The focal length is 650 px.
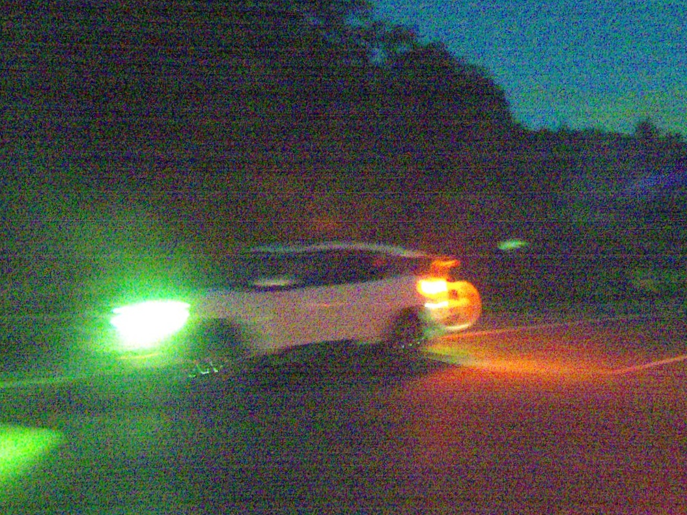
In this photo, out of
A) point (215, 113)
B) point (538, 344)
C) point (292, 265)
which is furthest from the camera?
point (215, 113)

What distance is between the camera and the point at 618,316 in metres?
15.3

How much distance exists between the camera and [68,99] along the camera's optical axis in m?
24.8

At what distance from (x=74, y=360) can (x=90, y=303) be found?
395 cm

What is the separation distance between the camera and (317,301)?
298 inches

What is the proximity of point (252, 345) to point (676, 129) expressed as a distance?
77.9 m

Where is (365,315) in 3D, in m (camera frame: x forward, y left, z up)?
(7.97, -0.28, -0.68)

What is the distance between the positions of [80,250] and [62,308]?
8.96ft

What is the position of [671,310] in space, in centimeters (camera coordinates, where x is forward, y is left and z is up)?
(1693, -881, -138)

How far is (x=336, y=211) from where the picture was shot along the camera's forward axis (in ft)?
70.8

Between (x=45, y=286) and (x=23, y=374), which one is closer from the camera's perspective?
(x=23, y=374)

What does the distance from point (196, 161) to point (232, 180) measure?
4132 mm

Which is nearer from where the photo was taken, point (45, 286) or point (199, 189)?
point (45, 286)

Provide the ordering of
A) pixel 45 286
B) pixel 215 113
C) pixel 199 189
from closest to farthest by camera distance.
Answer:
1. pixel 45 286
2. pixel 199 189
3. pixel 215 113

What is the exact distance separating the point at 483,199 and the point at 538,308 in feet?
39.6

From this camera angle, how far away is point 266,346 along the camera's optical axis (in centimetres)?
762

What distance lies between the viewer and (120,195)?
1775 centimetres

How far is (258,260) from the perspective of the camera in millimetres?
8570

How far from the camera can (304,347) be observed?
7490 mm

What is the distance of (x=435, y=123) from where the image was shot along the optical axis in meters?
66.1

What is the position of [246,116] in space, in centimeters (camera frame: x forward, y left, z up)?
(2509, 370, 522)

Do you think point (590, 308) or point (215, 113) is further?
point (215, 113)

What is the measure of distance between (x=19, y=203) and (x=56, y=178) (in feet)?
6.12
